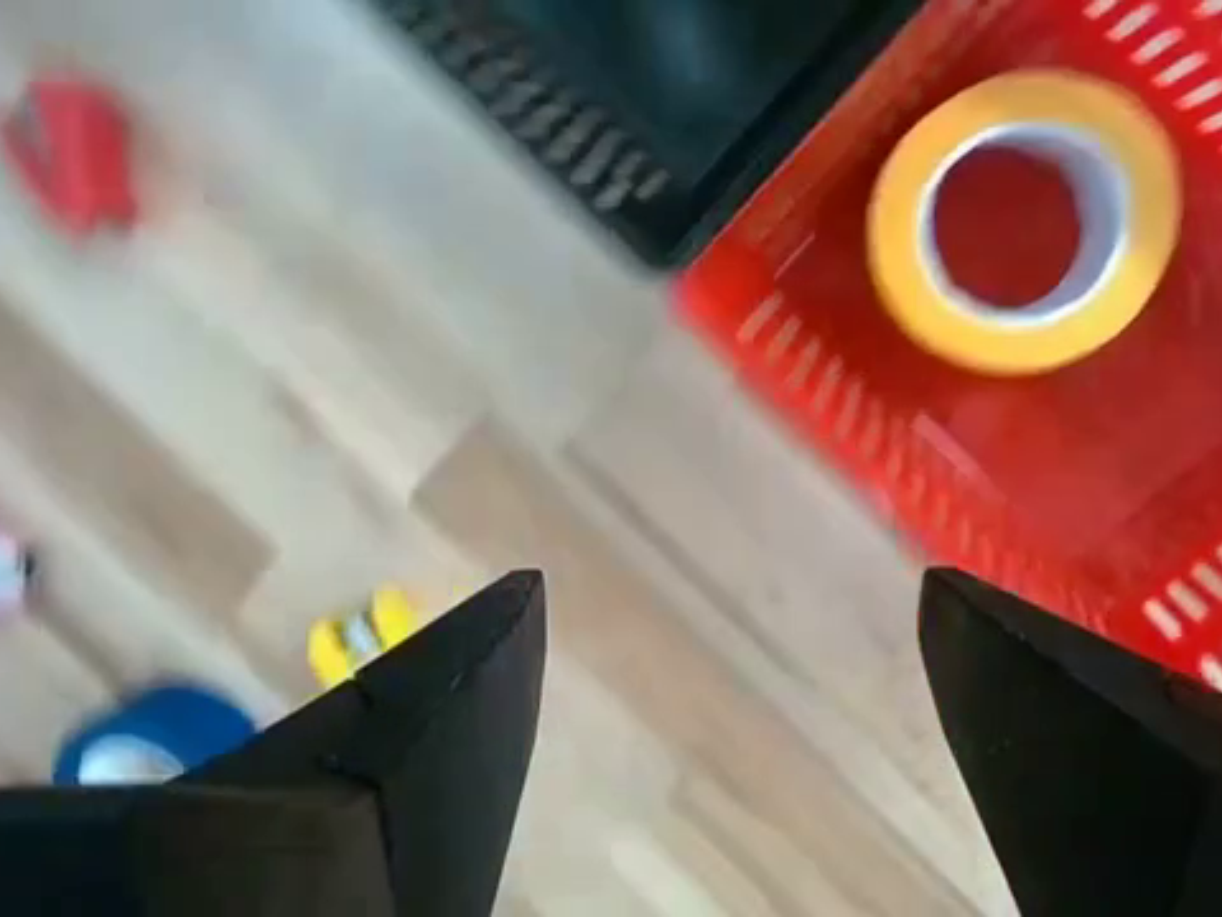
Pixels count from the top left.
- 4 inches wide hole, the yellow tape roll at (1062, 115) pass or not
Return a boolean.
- True
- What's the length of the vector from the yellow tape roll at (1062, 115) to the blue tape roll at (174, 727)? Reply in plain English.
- Going straight from the yellow tape roll at (1062, 115) to the blue tape roll at (174, 727) covers 11.7 inches.
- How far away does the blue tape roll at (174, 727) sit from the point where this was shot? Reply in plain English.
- Seen from the camera, the blue tape roll at (174, 727) lies at a depth of 10.2 inches.
